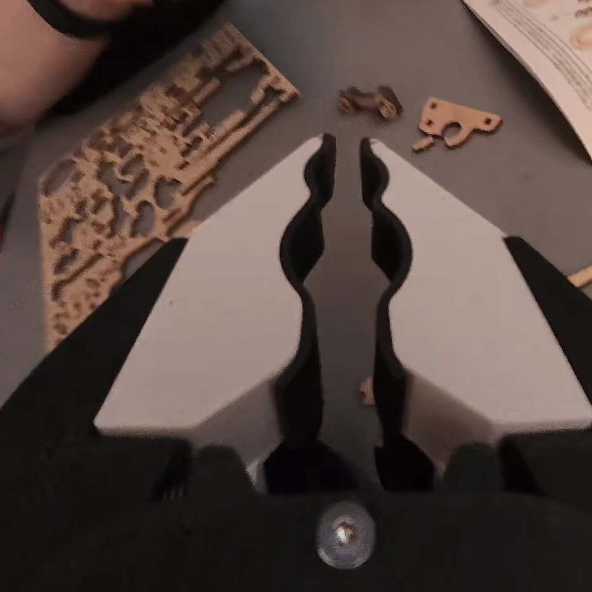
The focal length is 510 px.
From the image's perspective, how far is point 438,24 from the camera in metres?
0.237

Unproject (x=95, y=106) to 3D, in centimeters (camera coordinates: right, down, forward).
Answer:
(-15.6, -15.1, 39.4)

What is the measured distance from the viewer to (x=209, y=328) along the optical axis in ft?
0.269

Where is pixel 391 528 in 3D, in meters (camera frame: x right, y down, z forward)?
(0.010, 0.022, 0.057)

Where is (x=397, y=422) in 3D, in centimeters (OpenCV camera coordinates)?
(1.6, 1.7, 8.0)

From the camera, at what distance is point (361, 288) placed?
0.654 feet

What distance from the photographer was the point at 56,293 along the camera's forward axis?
1.017 feet

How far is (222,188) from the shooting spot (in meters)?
0.273

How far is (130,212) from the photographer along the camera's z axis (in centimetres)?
30.2

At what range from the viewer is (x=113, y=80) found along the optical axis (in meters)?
0.385

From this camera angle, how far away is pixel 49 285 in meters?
0.312

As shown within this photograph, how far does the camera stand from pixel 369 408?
0.180m

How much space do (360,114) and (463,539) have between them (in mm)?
218
